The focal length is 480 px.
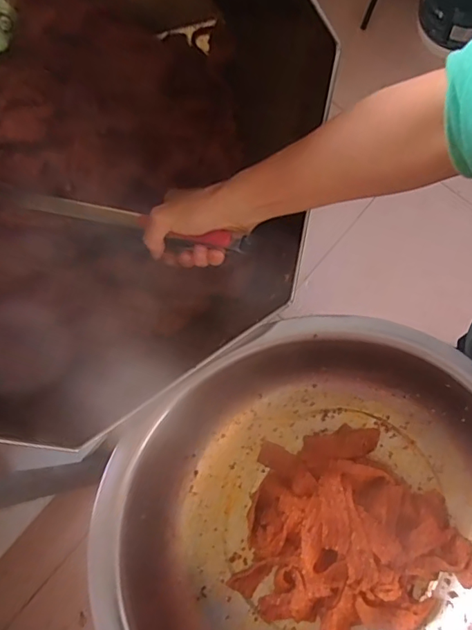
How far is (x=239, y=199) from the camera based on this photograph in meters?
0.433

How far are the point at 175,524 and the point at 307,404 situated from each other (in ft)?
0.654

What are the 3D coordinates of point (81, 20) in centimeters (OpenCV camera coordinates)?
(-14.4, -30.2, 56.9)

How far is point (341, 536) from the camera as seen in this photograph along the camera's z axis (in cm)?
48.5

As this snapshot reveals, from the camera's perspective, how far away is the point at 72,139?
0.581 m

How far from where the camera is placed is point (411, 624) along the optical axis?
480 mm

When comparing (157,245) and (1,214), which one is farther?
(1,214)

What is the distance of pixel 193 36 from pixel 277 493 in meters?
0.551

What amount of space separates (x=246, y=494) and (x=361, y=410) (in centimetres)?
17.1

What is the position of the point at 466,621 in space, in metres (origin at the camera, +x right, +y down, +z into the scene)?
(0.251, 0.332, 0.456)

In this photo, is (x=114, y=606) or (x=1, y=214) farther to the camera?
(x=1, y=214)

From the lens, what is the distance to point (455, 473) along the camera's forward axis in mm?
503

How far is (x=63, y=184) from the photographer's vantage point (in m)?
0.574

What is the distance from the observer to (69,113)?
0.580 metres

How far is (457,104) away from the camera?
281mm

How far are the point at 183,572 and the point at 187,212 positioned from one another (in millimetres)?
387

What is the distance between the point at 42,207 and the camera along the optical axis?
0.555 m

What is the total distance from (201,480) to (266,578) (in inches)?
5.51

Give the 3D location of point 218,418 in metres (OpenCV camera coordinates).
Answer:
(-0.008, 0.127, 0.575)

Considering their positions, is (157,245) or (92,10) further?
(92,10)

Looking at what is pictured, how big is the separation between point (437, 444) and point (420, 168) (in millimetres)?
323
